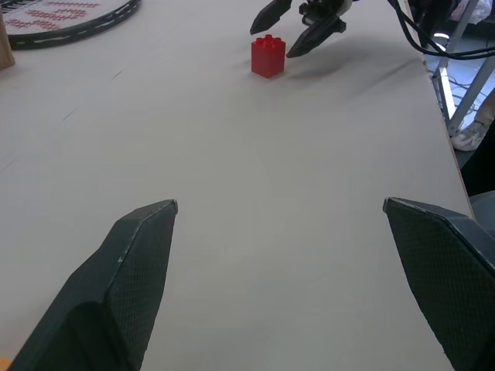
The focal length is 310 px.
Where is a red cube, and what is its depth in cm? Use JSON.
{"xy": [268, 48], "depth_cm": 33.9}
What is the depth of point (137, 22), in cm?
50.7
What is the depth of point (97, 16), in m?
0.518
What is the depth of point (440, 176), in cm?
23.7
